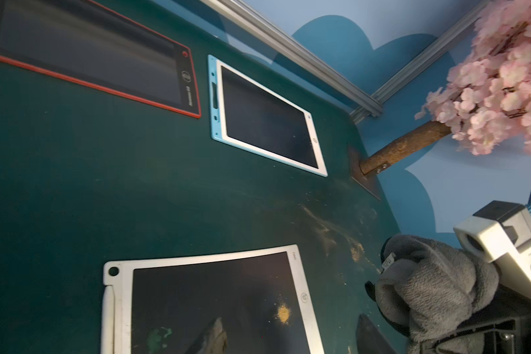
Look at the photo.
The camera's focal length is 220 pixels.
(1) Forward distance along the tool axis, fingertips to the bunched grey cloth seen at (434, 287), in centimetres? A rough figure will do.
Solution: 7 cm.
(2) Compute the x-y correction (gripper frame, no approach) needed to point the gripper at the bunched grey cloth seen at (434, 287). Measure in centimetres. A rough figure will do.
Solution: 12 cm to the right, 6 cm down.
